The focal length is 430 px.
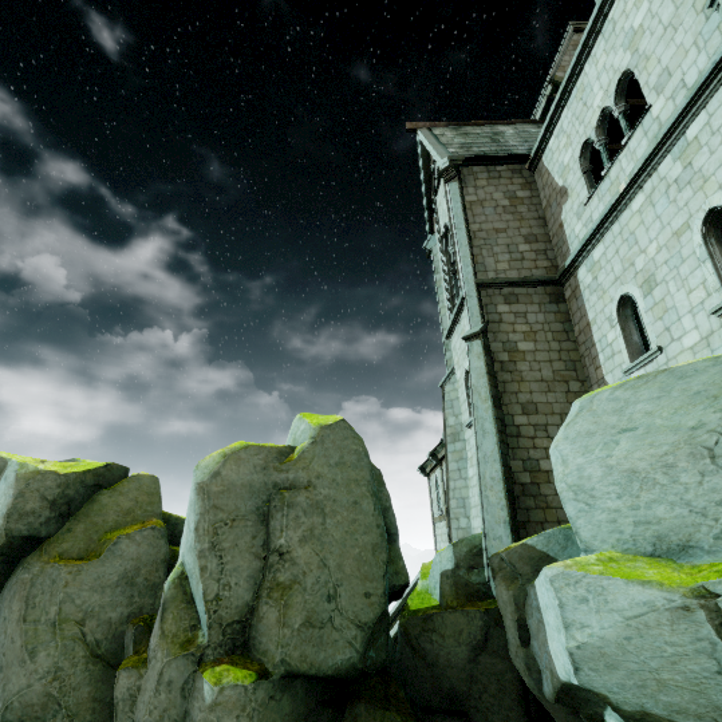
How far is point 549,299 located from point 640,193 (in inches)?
169

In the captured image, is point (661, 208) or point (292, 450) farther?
point (661, 208)

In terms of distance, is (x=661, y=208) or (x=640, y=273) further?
(x=640, y=273)

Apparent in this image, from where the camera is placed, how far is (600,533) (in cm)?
681

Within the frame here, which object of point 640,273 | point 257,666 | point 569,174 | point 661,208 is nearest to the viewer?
point 257,666

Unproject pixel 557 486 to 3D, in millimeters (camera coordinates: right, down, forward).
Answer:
(3571, 2313, 7745)

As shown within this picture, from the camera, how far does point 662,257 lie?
10406mm

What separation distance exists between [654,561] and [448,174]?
14927mm

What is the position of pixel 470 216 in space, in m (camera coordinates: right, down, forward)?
(4.04, -5.29, 16.37)

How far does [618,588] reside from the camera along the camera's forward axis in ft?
17.9

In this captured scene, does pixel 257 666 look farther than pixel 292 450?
No

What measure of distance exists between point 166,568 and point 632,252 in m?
14.2

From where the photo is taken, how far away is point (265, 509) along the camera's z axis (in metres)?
8.64

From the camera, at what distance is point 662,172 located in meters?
10.4

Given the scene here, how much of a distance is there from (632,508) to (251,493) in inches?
268

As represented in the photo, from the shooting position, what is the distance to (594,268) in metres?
13.2

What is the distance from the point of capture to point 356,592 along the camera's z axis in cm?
830

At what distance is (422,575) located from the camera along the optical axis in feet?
41.8

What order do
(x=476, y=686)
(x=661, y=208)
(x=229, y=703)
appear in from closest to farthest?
(x=229, y=703) < (x=476, y=686) < (x=661, y=208)

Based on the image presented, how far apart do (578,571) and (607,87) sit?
42.5 ft

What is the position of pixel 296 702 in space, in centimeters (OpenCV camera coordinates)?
(-115, 608, 719)

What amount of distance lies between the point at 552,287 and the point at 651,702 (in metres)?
12.3

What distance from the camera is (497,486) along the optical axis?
11.7 meters
